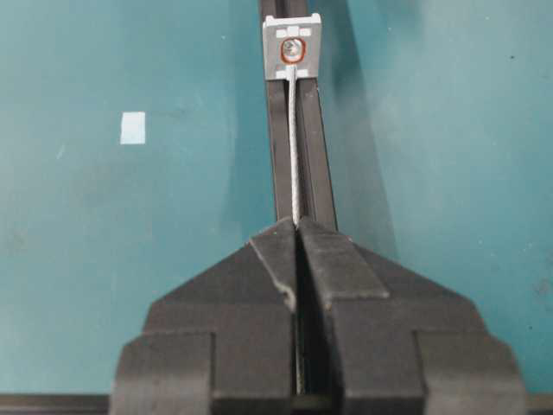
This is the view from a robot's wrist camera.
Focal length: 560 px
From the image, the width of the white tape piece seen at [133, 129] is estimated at 1cm.
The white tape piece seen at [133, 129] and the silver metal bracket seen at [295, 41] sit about 9cm from each other.
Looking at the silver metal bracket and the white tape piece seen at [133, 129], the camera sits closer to the silver metal bracket.
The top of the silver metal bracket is 6cm above the table.
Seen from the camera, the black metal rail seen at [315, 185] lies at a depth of 19cm.
